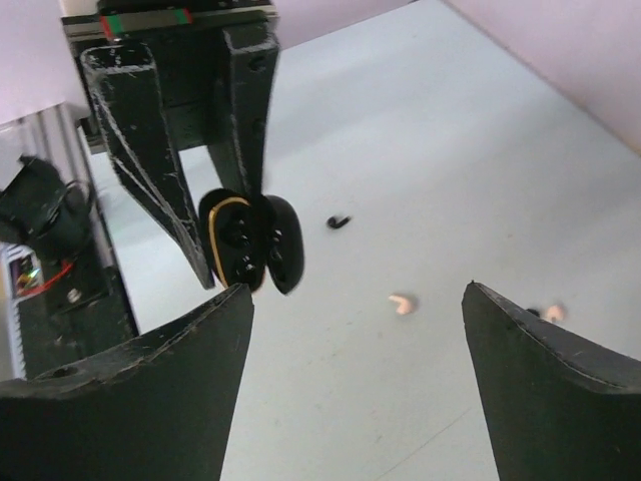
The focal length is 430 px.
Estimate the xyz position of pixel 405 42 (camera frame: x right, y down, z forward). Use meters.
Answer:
(0.155, -0.360, 0.772)

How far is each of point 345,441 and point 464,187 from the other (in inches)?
14.15

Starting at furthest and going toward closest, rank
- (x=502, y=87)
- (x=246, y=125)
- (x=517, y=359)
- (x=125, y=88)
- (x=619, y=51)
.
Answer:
(x=502, y=87) → (x=619, y=51) → (x=246, y=125) → (x=125, y=88) → (x=517, y=359)

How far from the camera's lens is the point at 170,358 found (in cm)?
8.8

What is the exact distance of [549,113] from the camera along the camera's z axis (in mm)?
640

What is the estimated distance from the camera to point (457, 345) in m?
0.469

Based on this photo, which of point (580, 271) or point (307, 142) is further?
point (307, 142)

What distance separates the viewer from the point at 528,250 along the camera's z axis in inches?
20.49

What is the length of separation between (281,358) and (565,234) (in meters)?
0.384

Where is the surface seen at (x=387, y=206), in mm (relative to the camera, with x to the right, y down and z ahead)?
(92, -46, 581)

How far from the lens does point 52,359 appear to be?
1.693 ft

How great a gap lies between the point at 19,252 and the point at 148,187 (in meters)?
0.502

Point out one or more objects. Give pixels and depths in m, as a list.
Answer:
- pale earbud [402, 304]: 0.495 m
- black earbud [339, 221]: 0.575 m

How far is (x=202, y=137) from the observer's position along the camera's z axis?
0.241m

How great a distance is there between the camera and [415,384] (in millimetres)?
453

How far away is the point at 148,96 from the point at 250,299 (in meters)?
0.084

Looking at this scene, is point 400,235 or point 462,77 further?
point 462,77

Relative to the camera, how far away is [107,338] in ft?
1.721
